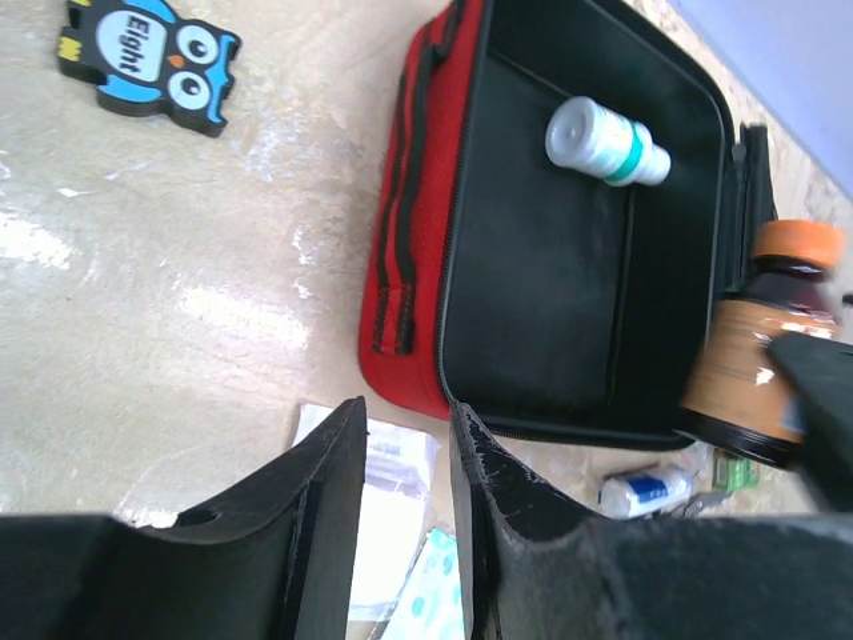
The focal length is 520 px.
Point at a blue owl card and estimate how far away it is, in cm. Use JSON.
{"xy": [152, 60], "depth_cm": 23.2}
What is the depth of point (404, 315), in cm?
25.3
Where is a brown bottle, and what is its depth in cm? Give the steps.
Pixel: (741, 407)
Edge pixels: (733, 452), (803, 221)
Size in the image = √((803 - 733)² + (452 - 221)²) = 241 px
Real size ≈ 9.8 cm
Depth = focal length · real size / size in the image = 520 · 9.8 / 241 = 21.1 cm
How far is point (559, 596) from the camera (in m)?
0.041
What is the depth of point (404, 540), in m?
0.302
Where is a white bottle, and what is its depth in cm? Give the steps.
Pixel: (593, 140)
Edge pixels: (596, 175), (624, 117)
Size in the image = √((624 - 596)² + (175 - 117)²) = 64 px
Real size ≈ 4.2 cm
Depth = focal length · real size / size in the image = 520 · 4.2 / 64 = 34.1 cm
